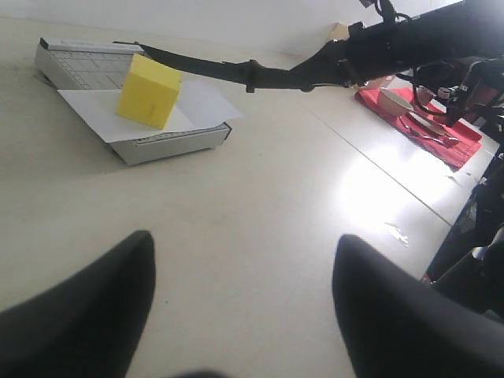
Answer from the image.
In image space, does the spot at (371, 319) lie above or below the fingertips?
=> In the frame, the spot at (371, 319) is below the fingertips.
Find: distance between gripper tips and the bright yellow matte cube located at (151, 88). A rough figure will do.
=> Distance is 15 inches.
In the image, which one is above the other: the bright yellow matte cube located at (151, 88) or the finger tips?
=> The bright yellow matte cube located at (151, 88) appears above the finger tips in the image.
